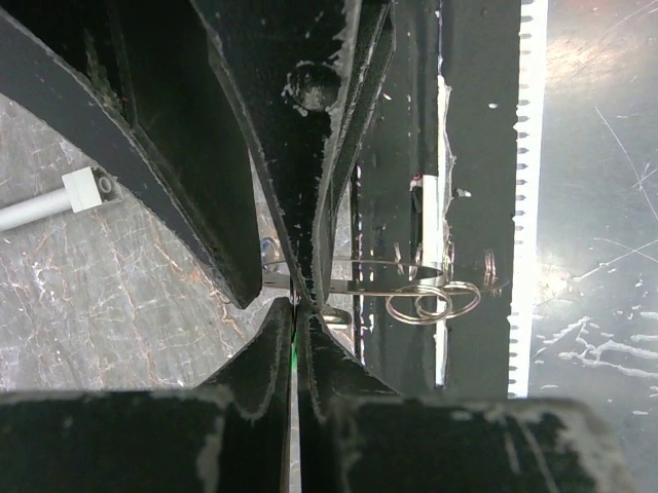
Can you tell how far point (x=279, y=89) is from the camera? -> 64 mm from the camera.
distance point (x=306, y=141) and point (x=80, y=155) -> Looks like 373 mm.
How far off is point (x=523, y=340) from point (x=279, y=89)? -> I'd say 330 mm.
Which object lies further away from the lens, point (x=306, y=141) or point (x=523, y=340)? -> My answer is point (x=523, y=340).
